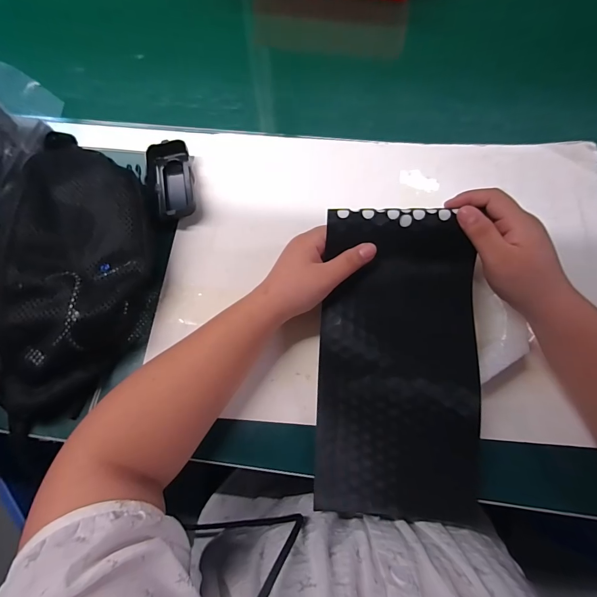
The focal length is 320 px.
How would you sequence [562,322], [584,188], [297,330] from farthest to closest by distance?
1. [584,188]
2. [297,330]
3. [562,322]

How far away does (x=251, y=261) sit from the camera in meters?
0.364

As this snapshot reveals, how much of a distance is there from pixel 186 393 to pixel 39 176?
264 millimetres

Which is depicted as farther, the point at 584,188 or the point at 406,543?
the point at 584,188

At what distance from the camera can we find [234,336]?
280mm

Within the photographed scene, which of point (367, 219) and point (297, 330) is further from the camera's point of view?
point (297, 330)

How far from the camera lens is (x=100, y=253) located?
0.316 meters

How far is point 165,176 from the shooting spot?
15.95 inches

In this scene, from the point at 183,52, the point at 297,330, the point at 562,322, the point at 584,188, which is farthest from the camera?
the point at 183,52

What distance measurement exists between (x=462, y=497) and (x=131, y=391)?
281 millimetres

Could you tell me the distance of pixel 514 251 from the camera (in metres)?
0.252

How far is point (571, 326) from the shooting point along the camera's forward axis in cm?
25.6

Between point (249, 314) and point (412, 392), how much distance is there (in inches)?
6.12

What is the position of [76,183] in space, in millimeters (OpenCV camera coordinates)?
(-223, -115, 325)

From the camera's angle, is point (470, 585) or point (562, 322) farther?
point (562, 322)

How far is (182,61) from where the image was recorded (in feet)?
3.186

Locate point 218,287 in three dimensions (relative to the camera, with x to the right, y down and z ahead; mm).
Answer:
(-88, -12, 352)

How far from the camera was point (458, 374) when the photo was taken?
0.272m

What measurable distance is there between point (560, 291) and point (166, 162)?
429 mm

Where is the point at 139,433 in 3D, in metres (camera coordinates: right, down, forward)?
(-0.118, 0.100, 0.240)

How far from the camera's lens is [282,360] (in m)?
0.325

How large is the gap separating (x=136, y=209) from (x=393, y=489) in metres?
0.352

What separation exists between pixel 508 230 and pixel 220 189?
0.311 metres
